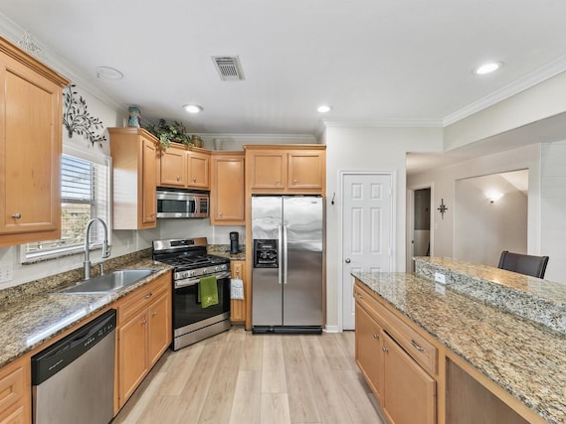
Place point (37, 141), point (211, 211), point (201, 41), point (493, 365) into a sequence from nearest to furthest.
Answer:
1. point (493, 365)
2. point (37, 141)
3. point (201, 41)
4. point (211, 211)

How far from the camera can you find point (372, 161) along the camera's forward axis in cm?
339

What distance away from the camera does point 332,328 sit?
10.9 ft

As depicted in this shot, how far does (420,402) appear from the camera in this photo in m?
1.38

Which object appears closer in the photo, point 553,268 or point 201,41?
point 201,41

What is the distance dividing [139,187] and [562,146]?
15.7ft

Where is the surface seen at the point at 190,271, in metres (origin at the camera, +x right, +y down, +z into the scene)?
(-1.03, 0.66, 2.90)

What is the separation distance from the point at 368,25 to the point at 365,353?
234cm

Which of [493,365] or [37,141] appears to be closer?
[493,365]

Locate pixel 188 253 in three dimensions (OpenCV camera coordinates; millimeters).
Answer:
(-1290, 567, 3563)

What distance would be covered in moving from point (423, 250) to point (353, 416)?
5910 mm

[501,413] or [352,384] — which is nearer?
[501,413]

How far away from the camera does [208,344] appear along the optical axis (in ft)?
9.69

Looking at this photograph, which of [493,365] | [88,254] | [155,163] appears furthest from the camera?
[155,163]

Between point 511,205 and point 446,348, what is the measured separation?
16.8 feet

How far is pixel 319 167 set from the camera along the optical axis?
338cm

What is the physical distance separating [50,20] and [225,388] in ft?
9.53

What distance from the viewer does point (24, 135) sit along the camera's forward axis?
4.52 feet

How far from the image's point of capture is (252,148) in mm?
3342

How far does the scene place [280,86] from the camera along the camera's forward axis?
2.45 metres

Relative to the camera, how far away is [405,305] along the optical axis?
1626 mm

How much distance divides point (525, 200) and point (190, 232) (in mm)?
5898

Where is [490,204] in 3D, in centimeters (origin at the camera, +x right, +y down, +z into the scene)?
(381, -15, 496)
